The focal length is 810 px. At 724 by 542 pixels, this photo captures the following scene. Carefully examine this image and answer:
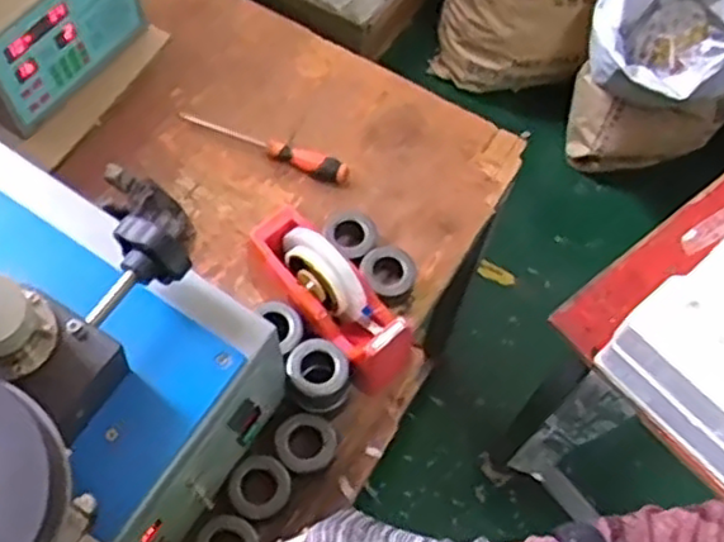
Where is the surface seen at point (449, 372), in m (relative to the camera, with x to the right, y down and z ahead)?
(0.165, 0.194, 1.532)

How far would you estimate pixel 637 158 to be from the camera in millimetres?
1685

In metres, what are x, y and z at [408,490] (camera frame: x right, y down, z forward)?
(0.084, 0.396, 1.449)

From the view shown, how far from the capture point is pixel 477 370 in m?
1.53

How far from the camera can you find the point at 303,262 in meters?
0.83

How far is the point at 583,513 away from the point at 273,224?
2.405 feet

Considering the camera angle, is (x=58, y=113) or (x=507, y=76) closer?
(x=58, y=113)

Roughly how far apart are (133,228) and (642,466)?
3.857ft

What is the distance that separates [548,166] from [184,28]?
944 mm

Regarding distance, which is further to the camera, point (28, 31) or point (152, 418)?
point (28, 31)

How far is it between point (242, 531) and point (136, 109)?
53.6cm

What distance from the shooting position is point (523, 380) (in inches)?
59.87

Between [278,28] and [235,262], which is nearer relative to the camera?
[235,262]

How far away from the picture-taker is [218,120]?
101.9 cm

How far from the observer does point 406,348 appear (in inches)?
32.76

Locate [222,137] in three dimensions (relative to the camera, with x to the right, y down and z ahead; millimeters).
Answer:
(-171, -163, 999)

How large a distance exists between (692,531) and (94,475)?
44.4 cm

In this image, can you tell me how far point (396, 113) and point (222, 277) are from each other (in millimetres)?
300

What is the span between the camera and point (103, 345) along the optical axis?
1.956ft

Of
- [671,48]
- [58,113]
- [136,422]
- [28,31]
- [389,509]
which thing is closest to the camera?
[136,422]

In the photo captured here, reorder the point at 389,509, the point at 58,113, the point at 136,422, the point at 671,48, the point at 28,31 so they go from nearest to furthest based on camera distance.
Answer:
the point at 136,422, the point at 28,31, the point at 58,113, the point at 389,509, the point at 671,48

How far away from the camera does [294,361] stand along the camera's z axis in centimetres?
80.2

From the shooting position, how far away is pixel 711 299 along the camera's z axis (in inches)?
30.50
